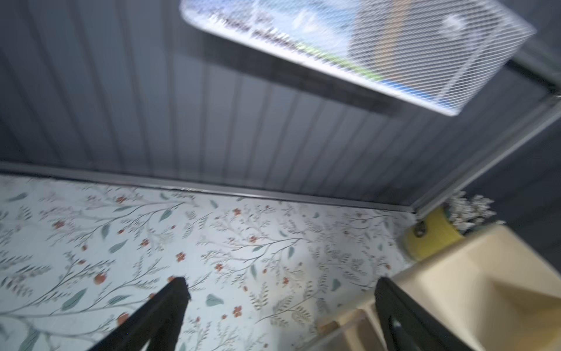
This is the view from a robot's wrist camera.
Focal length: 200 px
Question: Give me the range from the camera to the spot at [214, 196]. Answer in centimeters.
Answer: ~47.7 cm

Question: Let me know the depth of the spot at [427, 16]. Answer in centimeters.
Answer: ~22.0 cm

Question: How far are the spot at [499, 53] and the spot at [299, 187] from each other? Answer in centimeters.
Answer: ~43.8 cm

Question: between the spot at [499, 53] and the spot at [299, 187] which is further from camera
Answer: the spot at [299, 187]

Question: what is distance between the spot at [369, 299] and the spot at [67, 298]
Answer in centimeters.
Answer: ~43.9 cm

Question: how far away is the spot at [369, 299] from the camera in this shot
Answer in centimeters.
Answer: ~27.4 cm

